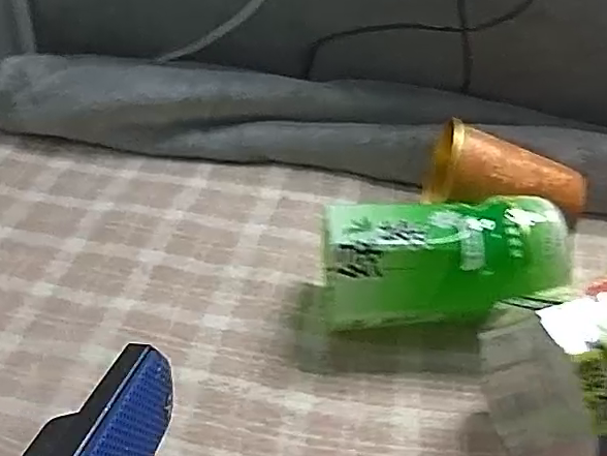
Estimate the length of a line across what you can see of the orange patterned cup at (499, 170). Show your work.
Real size ≈ 9.7 cm
Edges: (431, 158), (587, 186)
Size in the image = √((587 - 431)² + (186 - 158)²) = 158 px
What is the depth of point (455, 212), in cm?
30.5
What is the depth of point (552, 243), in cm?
29.5
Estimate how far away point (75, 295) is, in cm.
29.2
